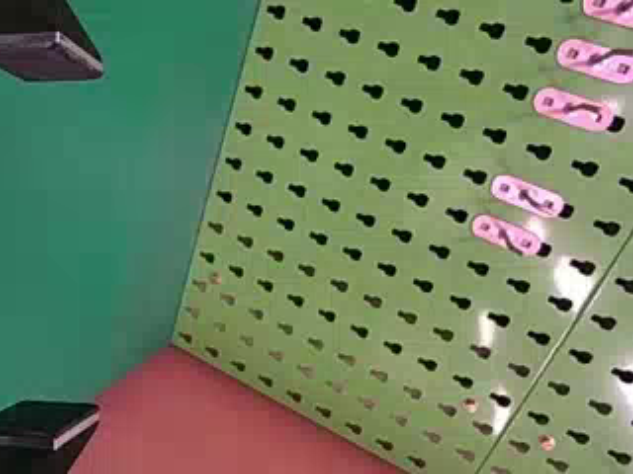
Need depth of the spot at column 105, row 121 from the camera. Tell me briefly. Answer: 411mm or so.
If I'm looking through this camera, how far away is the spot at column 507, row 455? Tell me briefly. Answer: 608mm from the camera.
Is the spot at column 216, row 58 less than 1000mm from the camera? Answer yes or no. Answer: Yes.
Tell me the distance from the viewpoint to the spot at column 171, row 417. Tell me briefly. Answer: Roughly 631mm.
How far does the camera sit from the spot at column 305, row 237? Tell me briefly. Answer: Roughly 626mm from the viewpoint.
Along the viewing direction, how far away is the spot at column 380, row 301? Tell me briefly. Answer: Roughly 633mm.
